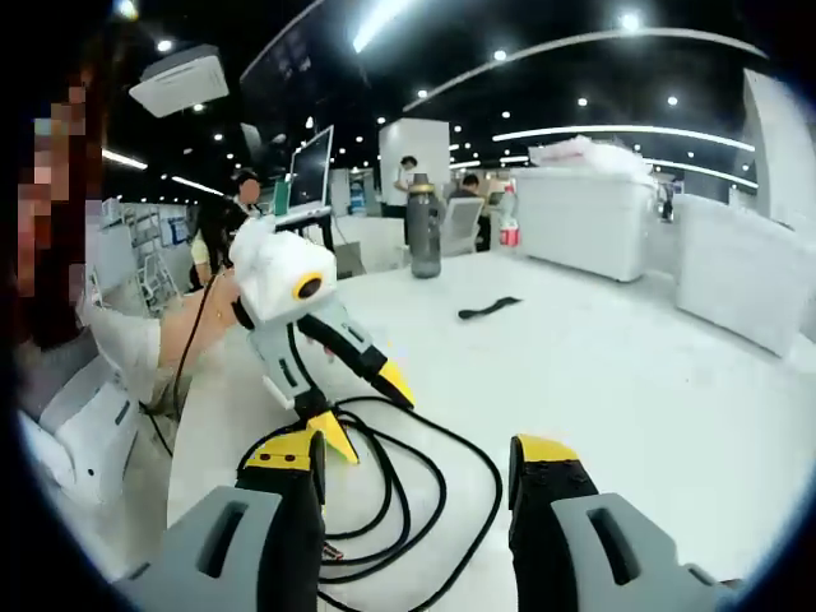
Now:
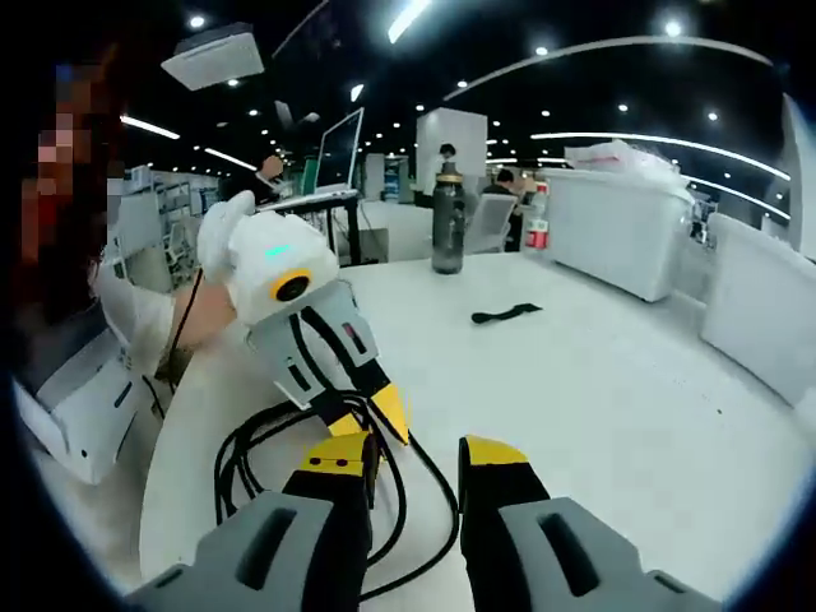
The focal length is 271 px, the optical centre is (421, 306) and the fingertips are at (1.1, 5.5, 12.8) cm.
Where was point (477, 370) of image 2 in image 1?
[472, 361]
